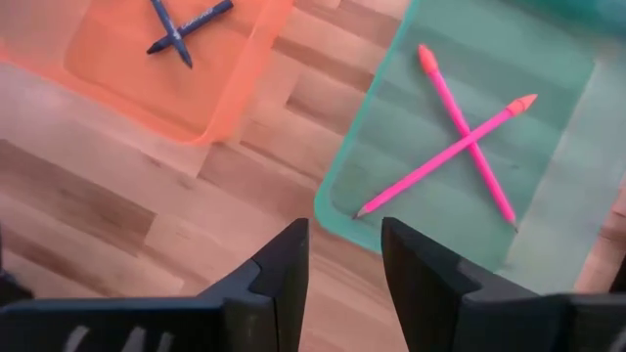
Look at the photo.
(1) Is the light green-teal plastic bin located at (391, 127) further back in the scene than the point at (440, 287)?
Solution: yes
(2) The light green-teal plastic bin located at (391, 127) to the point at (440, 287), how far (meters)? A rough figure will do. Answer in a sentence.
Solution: A straight line from the light green-teal plastic bin located at (391, 127) to the point at (440, 287) would be 0.23 m long.
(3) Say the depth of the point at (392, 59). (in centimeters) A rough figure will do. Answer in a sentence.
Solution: Looking through the camera, the point at (392, 59) is about 29 cm away.
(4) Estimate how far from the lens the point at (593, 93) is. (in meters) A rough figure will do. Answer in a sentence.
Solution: The z-distance from the camera to the point at (593, 93) is 0.29 m.
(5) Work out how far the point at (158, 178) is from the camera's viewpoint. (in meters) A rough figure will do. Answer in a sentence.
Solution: From the lens, the point at (158, 178) is about 0.29 m away.
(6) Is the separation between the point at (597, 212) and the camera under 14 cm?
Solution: no
